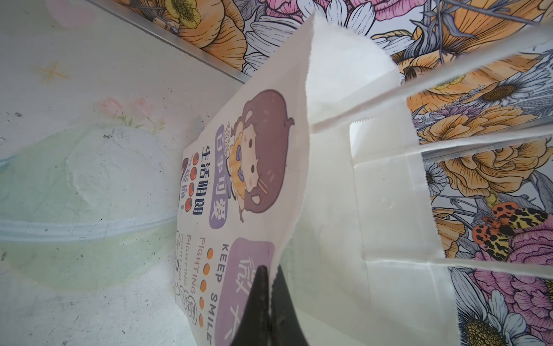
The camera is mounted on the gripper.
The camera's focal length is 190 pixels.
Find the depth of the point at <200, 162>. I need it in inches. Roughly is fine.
8 in
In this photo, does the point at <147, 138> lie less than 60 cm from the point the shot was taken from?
yes
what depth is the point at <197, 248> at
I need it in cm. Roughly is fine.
16 cm
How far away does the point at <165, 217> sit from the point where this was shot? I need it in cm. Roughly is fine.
28 cm
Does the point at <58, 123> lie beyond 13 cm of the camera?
yes
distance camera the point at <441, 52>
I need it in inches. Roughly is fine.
14 in
